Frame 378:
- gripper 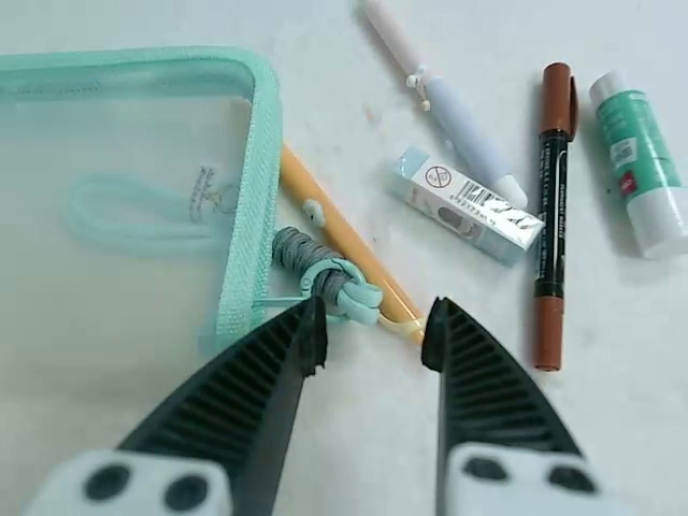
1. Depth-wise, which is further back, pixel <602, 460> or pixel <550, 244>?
pixel <550, 244>
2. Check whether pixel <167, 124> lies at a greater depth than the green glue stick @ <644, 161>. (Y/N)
Y
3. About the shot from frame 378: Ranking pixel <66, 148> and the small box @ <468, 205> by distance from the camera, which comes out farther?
pixel <66, 148>
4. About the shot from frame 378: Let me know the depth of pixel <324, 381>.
6.9 inches
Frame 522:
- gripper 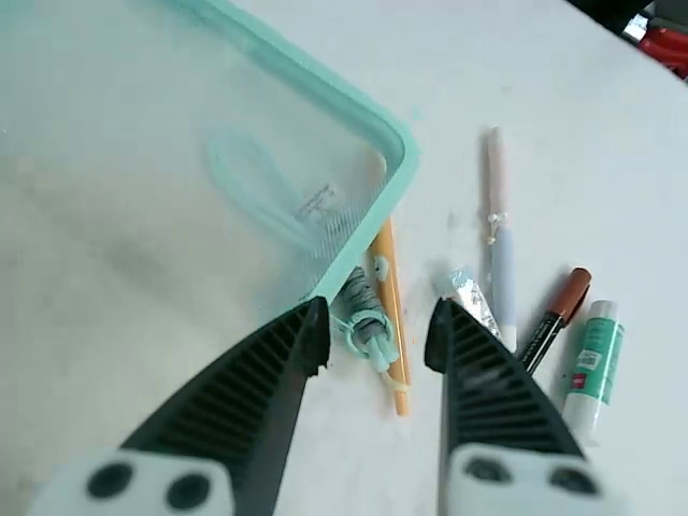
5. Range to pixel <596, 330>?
11.2 inches
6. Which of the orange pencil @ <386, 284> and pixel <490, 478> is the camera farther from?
the orange pencil @ <386, 284>
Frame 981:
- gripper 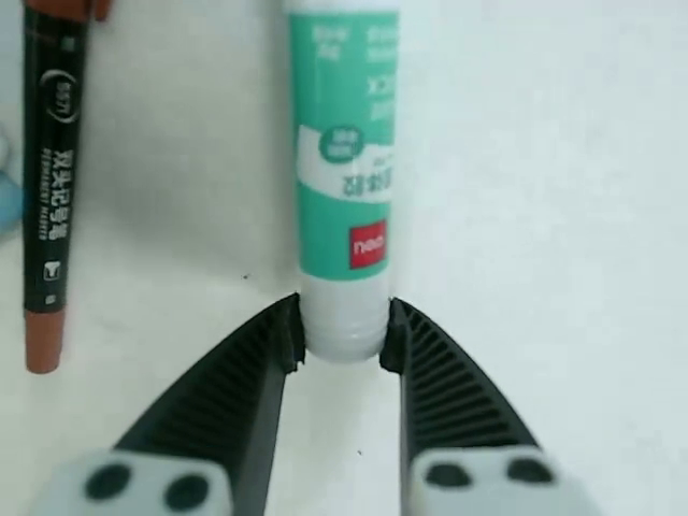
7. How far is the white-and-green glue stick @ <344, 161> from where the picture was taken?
4.0 inches
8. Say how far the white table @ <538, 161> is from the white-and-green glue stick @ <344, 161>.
2.4 inches
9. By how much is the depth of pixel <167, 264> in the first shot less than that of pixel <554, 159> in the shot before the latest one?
5.7 inches
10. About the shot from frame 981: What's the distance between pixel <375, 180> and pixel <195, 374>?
2.2 inches
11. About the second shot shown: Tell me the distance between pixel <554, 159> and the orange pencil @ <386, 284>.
6.9 inches
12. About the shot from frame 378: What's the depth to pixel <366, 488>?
6.3 inches
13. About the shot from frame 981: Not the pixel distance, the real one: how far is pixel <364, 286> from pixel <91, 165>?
3.0 inches
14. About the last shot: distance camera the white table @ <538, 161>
5.2 inches
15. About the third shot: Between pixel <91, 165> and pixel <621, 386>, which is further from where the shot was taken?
pixel <621, 386>
